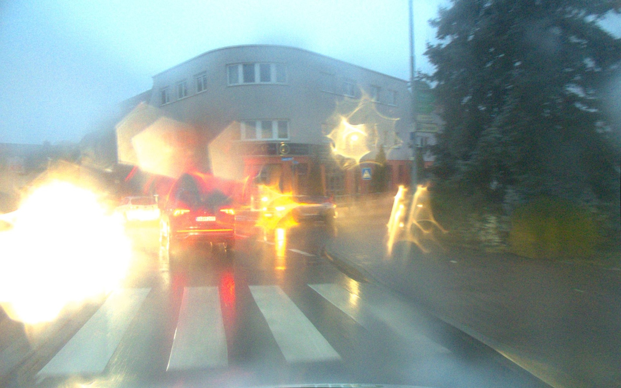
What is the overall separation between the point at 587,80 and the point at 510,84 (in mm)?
2557

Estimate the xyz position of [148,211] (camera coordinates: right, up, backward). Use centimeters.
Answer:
(-828, -99, -2595)

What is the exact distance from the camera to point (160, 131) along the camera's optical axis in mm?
41805

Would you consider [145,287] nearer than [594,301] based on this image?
No

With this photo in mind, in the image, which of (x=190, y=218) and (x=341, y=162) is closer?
(x=190, y=218)

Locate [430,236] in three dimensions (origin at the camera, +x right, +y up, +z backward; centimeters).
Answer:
(339, -128, -1536)

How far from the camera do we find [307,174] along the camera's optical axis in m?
39.9

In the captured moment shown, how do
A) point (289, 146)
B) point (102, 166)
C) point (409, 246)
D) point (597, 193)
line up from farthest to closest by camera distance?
point (102, 166) > point (289, 146) > point (597, 193) > point (409, 246)

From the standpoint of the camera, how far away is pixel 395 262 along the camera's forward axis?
1041 centimetres

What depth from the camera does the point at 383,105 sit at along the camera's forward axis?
44.4 metres

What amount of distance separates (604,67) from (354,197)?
22.5 meters

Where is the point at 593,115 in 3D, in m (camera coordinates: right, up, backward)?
(9.04, 2.33, -17.01)

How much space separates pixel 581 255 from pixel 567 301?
3.71 metres

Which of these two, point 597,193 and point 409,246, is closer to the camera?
point 409,246

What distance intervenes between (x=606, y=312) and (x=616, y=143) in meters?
8.88

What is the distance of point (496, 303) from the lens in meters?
7.01

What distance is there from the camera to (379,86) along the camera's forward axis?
44286 millimetres

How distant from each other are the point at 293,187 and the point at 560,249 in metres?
25.5

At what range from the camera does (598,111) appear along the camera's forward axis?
54.8ft

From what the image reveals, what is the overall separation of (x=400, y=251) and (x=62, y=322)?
25.2 ft

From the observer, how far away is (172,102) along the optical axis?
39.4 metres

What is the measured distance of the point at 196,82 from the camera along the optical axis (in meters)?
37.1

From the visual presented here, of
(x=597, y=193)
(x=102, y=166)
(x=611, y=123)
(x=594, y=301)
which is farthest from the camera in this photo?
(x=102, y=166)
